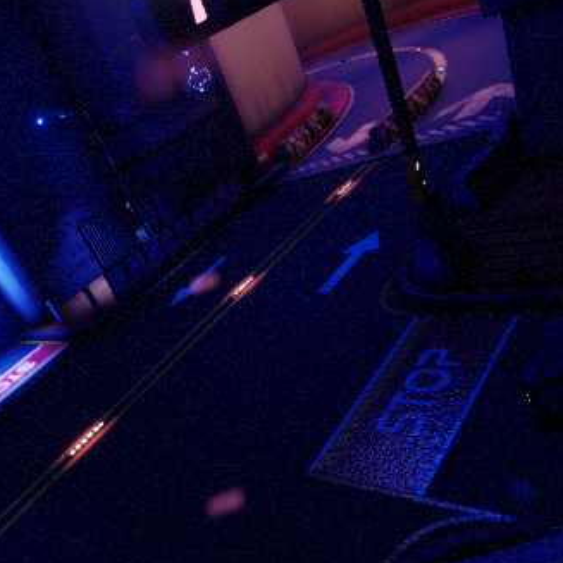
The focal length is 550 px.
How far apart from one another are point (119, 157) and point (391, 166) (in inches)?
404

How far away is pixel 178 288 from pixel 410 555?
13.3 metres

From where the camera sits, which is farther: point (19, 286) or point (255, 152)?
point (255, 152)

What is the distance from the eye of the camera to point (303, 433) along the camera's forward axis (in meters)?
9.05

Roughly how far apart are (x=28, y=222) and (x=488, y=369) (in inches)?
705

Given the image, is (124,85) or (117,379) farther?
(124,85)

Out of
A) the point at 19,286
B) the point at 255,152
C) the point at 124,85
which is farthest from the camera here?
the point at 255,152

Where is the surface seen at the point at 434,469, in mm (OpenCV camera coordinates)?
(2036, 2558, 7380)

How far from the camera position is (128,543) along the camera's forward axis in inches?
319

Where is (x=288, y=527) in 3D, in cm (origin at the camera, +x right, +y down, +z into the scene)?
(10, 345, 729)

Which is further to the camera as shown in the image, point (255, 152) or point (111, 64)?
point (255, 152)

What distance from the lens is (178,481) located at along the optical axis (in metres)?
9.08

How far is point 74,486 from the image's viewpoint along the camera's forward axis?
33.1 ft

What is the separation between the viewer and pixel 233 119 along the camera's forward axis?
25369 millimetres

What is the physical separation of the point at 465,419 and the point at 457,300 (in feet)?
10.1

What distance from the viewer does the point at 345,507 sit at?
23.9 ft

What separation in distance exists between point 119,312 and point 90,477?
8709 millimetres

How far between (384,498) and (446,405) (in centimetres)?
192

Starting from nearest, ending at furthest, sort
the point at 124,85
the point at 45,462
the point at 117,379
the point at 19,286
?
the point at 45,462 → the point at 117,379 → the point at 19,286 → the point at 124,85

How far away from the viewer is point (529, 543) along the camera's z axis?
484cm

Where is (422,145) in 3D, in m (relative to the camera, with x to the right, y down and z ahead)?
(4.59, -4.33, 20.42)

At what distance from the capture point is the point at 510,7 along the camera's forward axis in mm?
13319

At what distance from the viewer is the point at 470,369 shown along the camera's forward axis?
354 inches
